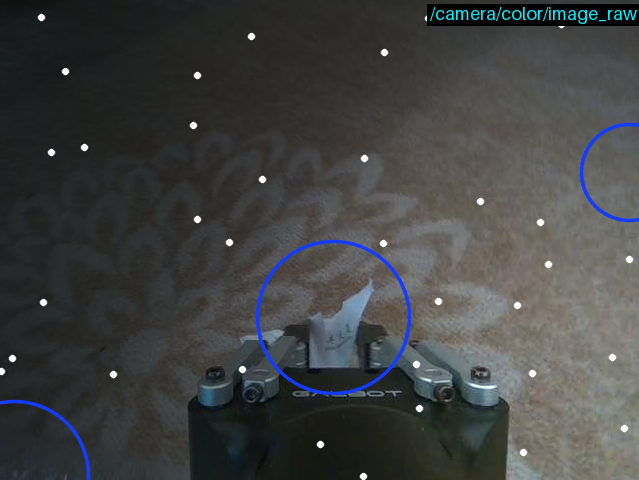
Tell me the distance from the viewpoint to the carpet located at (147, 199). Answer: Approximately 34.1 cm.
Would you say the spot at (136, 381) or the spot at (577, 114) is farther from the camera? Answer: The spot at (577, 114).
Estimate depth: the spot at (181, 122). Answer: Approximately 41.0 cm.
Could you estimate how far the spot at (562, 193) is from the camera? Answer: Approximately 29.8 cm.
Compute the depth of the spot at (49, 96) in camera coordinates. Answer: Approximately 47.3 cm.
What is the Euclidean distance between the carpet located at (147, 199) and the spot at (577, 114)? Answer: Approximately 38.5 cm.
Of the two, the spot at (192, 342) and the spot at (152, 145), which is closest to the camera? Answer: The spot at (192, 342).
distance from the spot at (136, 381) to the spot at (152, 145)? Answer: Approximately 23.9 cm.
